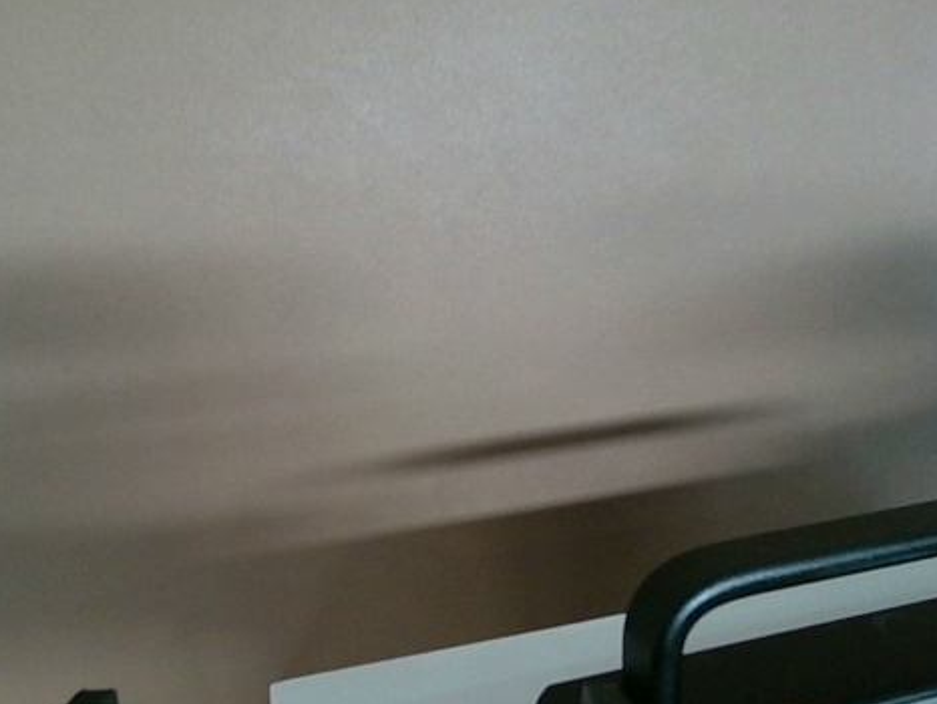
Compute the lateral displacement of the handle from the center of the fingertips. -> Right: 7.0 centimeters
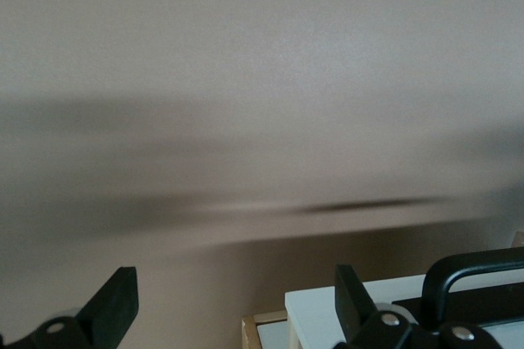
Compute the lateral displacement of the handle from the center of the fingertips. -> Right: 12.6 centimeters
